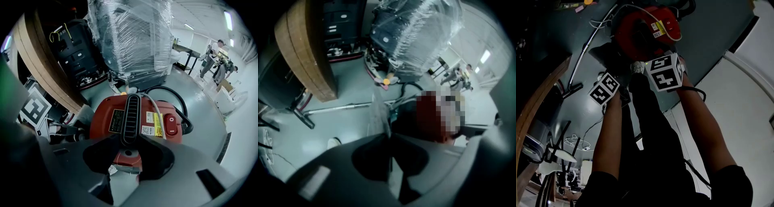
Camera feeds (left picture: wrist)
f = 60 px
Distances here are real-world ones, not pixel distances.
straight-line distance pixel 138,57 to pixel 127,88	31cm.
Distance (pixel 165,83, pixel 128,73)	62cm.
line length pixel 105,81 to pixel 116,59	65cm.
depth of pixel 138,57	40cm.
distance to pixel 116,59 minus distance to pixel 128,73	-10cm.
